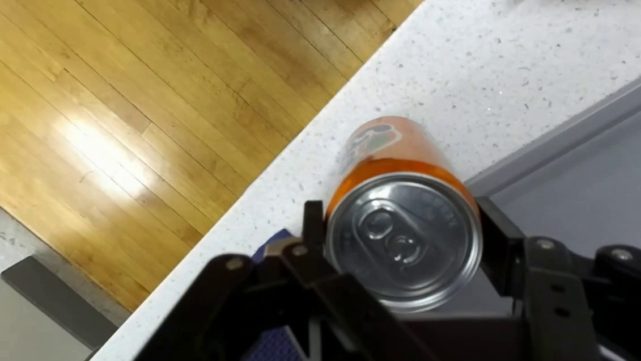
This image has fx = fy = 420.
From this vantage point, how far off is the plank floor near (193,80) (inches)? Roughly 42.9 inches.
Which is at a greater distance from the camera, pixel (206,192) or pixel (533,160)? Pixel (206,192).
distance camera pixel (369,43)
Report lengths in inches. Roughly 39.2 inches.
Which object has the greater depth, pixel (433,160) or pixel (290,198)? Pixel (290,198).
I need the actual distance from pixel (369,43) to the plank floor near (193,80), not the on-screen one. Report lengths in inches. Roughly 18.3 inches.
